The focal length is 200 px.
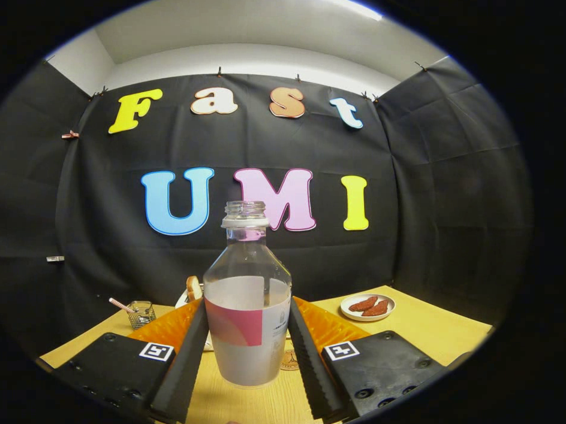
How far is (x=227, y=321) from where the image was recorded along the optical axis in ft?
0.33

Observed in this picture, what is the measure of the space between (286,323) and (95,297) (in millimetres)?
975

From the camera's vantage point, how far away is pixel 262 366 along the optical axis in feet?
0.34

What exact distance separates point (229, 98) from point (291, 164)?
1.723 ft

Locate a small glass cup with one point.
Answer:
(141,314)

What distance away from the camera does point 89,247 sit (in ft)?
1.68

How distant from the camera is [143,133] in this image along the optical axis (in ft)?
2.17

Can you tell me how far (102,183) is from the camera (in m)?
0.57

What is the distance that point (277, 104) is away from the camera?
3.016 feet

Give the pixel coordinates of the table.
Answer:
(439, 332)

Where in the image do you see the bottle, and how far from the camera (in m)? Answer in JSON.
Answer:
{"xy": [247, 308], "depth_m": 0.100}

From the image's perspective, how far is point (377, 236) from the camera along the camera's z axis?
0.99m

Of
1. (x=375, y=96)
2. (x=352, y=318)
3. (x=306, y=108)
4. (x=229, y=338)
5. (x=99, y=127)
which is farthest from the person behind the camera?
(x=375, y=96)

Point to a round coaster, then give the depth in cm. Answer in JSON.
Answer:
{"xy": [289, 360], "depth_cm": 31.9}

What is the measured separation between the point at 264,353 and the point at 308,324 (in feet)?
0.15

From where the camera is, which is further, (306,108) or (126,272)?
(306,108)

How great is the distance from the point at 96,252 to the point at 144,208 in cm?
33.1

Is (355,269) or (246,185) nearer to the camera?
(246,185)

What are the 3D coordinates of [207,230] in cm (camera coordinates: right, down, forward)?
(-28.6, 8.2, 70.9)

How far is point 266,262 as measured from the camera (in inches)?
4.57

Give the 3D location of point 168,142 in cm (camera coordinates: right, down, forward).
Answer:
(-48.1, -35.6, 69.7)
